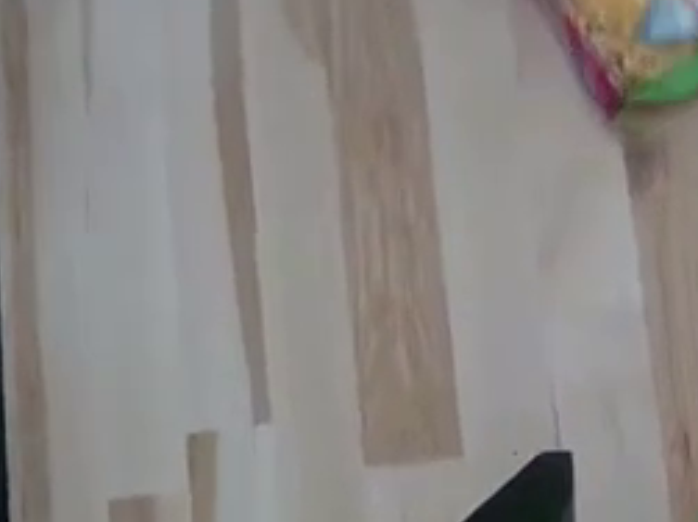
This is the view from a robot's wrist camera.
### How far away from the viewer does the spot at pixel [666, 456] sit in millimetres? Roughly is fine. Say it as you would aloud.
Three hundred fifty-three millimetres

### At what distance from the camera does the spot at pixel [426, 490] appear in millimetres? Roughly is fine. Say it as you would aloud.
Three hundred ninety-one millimetres

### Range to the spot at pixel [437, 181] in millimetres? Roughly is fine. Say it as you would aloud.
Four hundred sixteen millimetres

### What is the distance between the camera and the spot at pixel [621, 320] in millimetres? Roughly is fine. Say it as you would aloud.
Three hundred seventy-one millimetres

